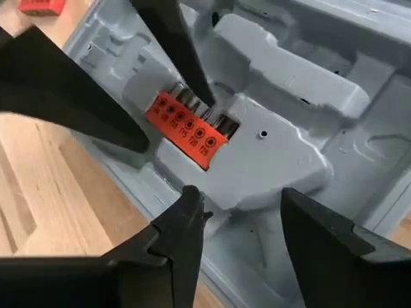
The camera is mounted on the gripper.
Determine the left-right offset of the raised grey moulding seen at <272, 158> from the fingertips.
0.011 m right

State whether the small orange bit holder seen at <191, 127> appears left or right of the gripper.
left

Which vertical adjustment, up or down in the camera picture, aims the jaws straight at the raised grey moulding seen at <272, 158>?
up

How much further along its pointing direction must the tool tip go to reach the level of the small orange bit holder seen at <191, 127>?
0.037 m

